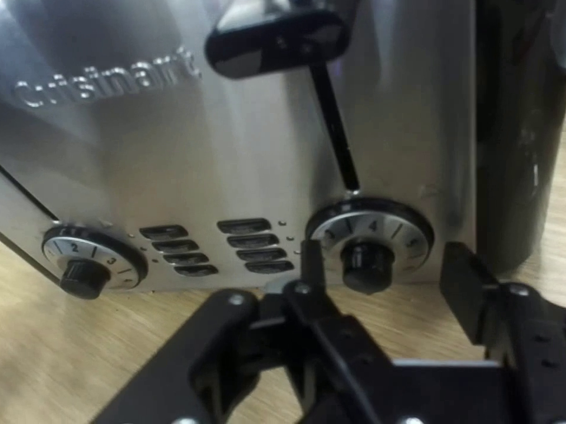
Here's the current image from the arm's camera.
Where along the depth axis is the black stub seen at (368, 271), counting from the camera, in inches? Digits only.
6
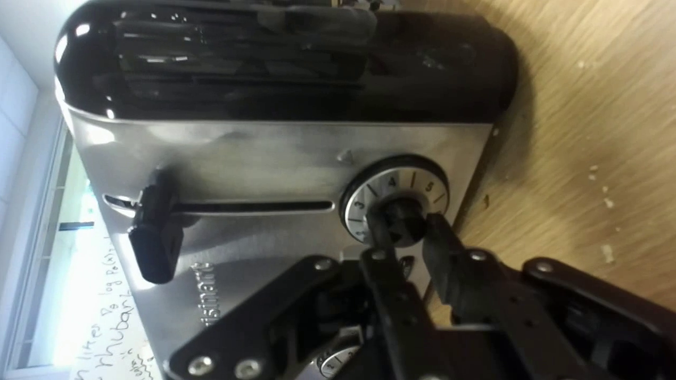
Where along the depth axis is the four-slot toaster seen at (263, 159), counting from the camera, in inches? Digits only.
6
